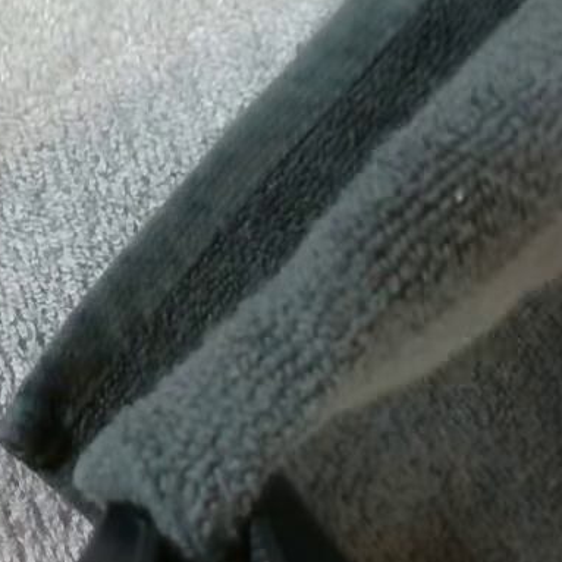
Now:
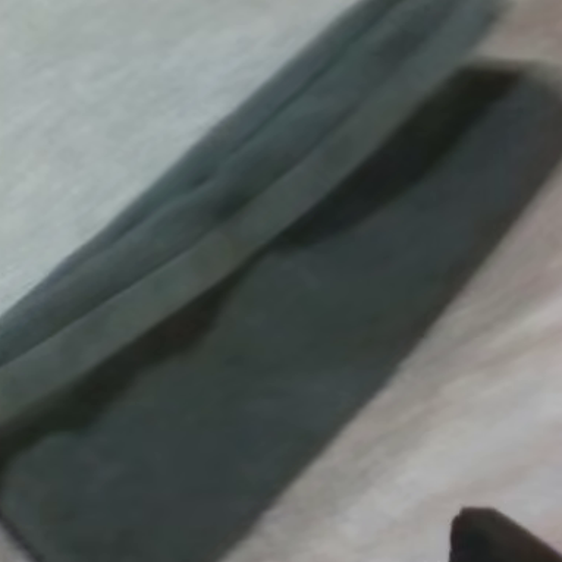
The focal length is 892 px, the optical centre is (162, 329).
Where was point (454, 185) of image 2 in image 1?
out of view
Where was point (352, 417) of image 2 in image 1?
out of view
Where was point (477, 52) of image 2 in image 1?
out of view
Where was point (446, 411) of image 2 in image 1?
out of view
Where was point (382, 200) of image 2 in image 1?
out of view
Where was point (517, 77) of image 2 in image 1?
out of view
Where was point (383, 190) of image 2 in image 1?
out of view
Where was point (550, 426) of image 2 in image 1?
out of view
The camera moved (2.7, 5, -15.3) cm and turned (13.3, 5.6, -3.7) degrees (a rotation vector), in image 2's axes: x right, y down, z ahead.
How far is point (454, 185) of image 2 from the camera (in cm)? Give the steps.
In image 1: out of view, so can't triangulate
Depth by eye: about 40.6 cm
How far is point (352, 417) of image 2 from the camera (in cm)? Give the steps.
In image 1: out of view, so can't triangulate
Depth by eye: about 37.7 cm
